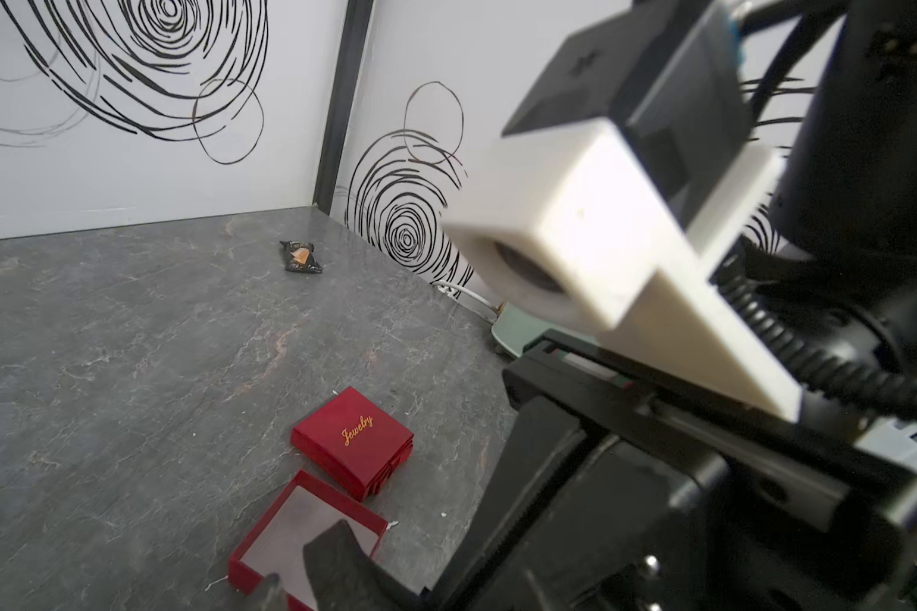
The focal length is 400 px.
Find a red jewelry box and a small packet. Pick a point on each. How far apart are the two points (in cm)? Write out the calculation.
Red jewelry box: at (350, 437), depth ≈ 36.9 cm
Small packet: at (298, 251), depth ≈ 60.8 cm
Difference in the image plane ≈ 24.7 cm
Depth difference = 60.8 - 36.9 = 23.9 cm
Straight-line distance = √(difference in the image plane² + depth difference²) = √(24.7² + 23.9²) = 34.4 cm
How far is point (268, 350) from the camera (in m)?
0.454
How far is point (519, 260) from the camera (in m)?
0.072
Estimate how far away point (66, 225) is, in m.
0.522
